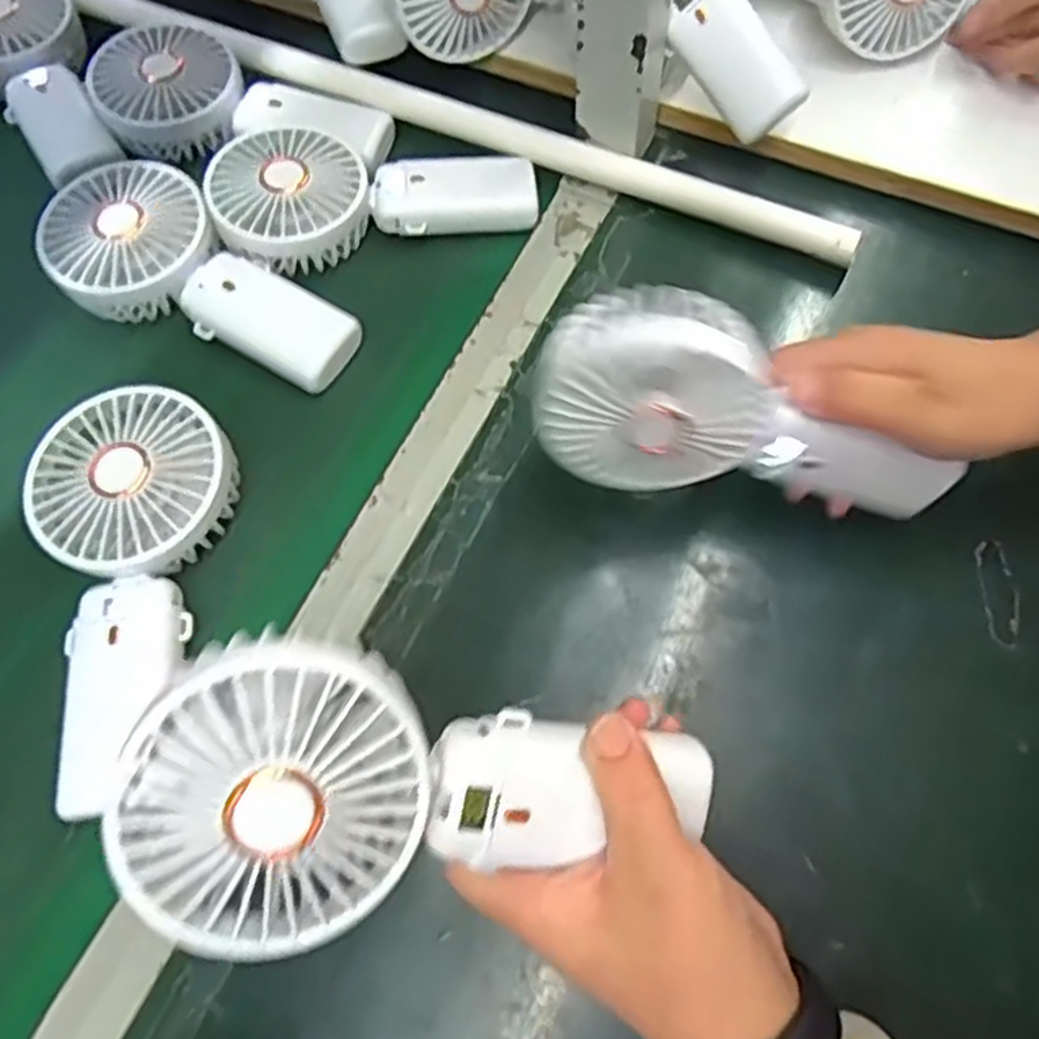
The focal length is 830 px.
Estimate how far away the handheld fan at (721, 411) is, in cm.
34.8
